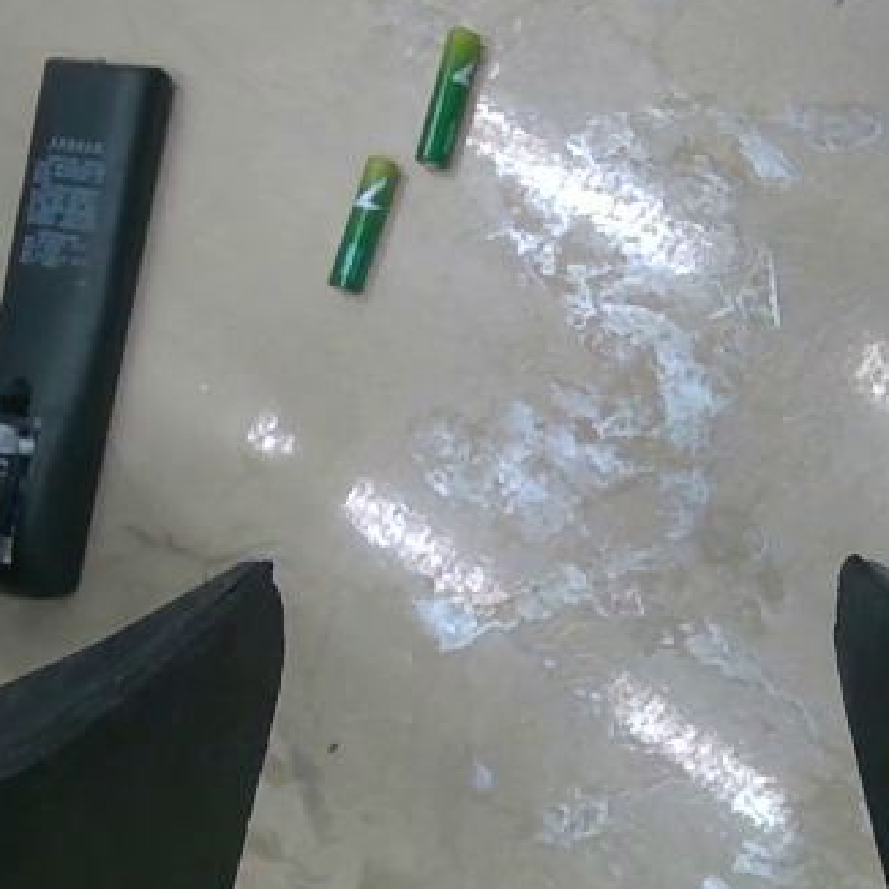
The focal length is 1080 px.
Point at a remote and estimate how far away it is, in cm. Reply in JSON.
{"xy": [66, 301], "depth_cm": 35.6}
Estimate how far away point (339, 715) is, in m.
0.341
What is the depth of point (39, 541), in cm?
35.5
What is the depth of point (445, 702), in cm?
33.2
